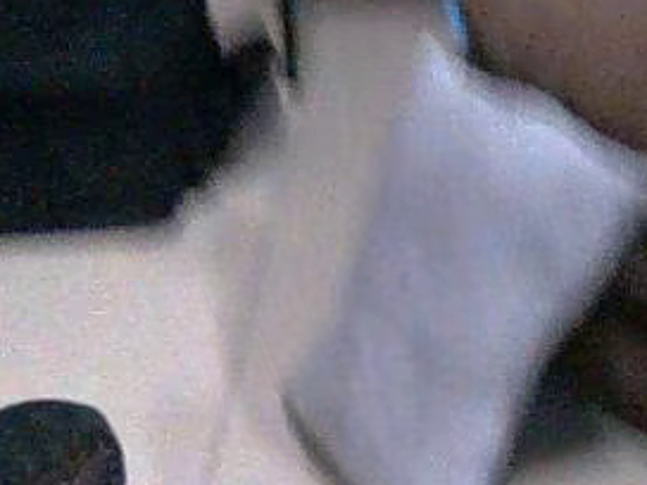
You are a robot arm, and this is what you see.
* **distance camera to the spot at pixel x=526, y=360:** 79.7 cm
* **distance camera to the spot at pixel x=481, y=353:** 78.8 cm
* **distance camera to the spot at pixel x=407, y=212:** 82.7 cm
